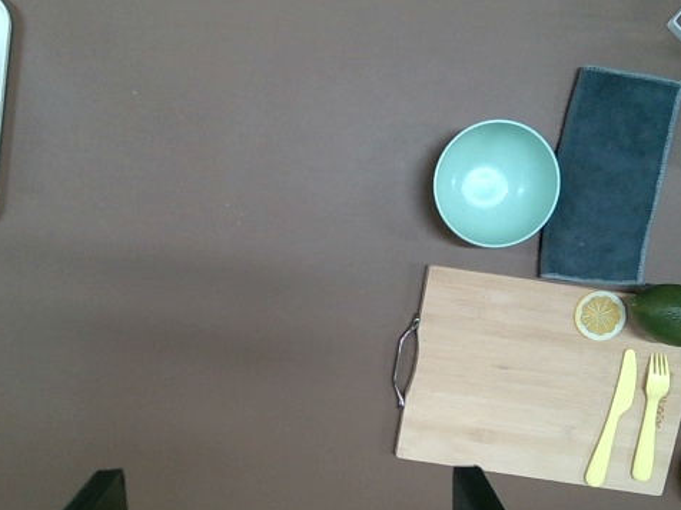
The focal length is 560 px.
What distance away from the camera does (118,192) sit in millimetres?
634

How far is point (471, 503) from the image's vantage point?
0.415ft

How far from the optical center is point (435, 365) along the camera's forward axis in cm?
64.5

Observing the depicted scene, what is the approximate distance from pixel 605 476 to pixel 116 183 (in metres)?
0.674

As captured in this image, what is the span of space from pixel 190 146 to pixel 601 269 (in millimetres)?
492

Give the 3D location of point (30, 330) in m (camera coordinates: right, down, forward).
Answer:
(-0.372, 0.091, 0.649)

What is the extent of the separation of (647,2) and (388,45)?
0.936 ft

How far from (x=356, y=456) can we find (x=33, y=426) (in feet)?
1.309

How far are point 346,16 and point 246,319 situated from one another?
0.360 metres

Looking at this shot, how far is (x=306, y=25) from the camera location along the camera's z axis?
61.7 centimetres

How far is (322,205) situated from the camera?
2.087 feet

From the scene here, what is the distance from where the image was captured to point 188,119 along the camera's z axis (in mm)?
626

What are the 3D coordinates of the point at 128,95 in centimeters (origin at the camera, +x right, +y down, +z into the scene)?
(-24.0, -18.1, 62.4)

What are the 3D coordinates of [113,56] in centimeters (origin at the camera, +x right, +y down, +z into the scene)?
(-25.4, -22.3, 62.0)

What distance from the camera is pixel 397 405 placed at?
2.160ft

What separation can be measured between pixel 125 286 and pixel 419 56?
0.428m

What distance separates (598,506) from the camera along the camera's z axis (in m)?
0.670

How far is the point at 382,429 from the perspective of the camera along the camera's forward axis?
661 mm
